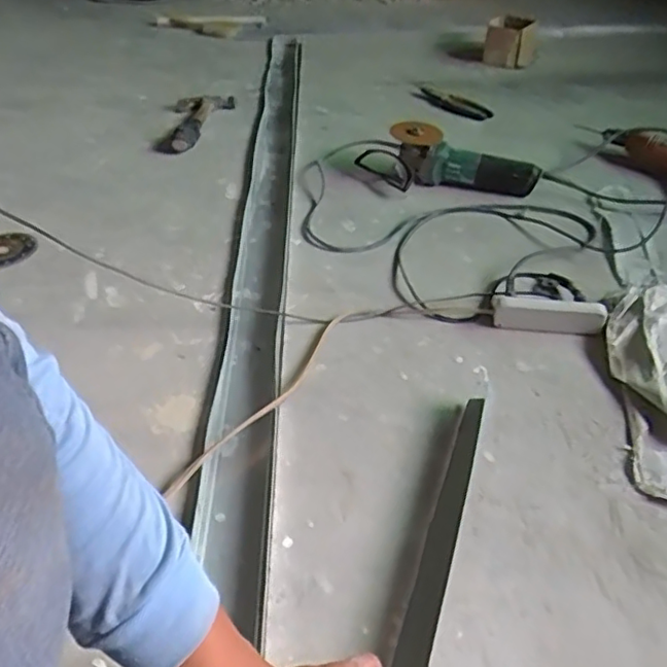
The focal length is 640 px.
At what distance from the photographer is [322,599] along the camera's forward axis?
1.966ft

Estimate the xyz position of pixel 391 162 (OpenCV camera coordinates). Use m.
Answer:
(0.112, -0.329, 1.219)

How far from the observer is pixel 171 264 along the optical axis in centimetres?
103.3

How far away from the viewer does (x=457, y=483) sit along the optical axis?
697mm

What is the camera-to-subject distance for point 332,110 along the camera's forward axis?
5.161ft

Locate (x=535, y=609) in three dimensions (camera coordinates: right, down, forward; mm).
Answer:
(187, 256, 588)

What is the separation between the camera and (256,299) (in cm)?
97.1

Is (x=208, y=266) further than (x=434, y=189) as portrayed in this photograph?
No

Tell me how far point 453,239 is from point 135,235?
551 millimetres

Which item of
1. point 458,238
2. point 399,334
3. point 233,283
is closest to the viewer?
point 399,334

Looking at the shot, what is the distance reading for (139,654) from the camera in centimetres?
37.9

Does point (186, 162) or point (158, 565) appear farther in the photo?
point (186, 162)

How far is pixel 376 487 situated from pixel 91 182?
0.911 meters

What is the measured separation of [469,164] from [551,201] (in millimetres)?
174

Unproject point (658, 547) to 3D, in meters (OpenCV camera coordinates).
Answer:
(0.328, 0.216, 0.641)

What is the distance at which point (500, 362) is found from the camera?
83.5cm

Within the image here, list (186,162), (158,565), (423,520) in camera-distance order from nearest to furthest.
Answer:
(158,565)
(423,520)
(186,162)

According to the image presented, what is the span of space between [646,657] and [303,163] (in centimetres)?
104.0

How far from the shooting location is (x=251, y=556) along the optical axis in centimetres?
66.4

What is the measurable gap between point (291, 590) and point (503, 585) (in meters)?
0.202

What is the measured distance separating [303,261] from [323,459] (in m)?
0.418

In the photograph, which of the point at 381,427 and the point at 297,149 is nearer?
the point at 381,427

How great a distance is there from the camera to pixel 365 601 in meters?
0.596
